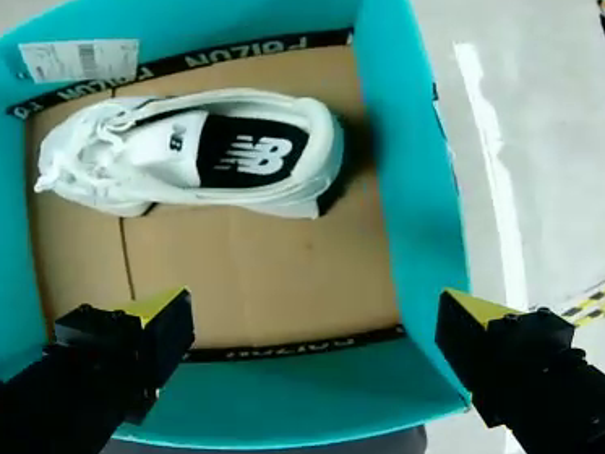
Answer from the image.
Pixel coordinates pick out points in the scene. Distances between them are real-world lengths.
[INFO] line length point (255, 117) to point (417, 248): 0.16 metres
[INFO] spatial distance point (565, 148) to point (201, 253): 1.36 metres
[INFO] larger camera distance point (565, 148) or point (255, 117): Point (565, 148)
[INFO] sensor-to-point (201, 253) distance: 0.31 metres
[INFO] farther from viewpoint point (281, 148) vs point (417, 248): Point (281, 148)
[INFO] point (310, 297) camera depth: 0.31 metres
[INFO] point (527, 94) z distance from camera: 1.02 metres
